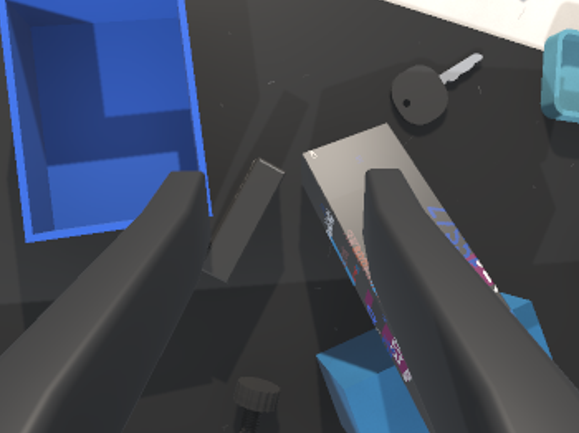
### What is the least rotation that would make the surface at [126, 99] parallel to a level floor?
0 degrees

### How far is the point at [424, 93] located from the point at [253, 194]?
10.1 centimeters

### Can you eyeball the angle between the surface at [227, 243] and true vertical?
90 degrees

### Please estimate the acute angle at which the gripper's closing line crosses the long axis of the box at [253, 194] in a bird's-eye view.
61 degrees

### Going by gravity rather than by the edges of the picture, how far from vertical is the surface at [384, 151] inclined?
59 degrees

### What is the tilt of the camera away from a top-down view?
10 degrees

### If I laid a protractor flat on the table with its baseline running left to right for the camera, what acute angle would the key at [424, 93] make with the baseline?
32 degrees

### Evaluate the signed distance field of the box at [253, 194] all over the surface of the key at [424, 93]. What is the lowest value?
6.6 centimeters

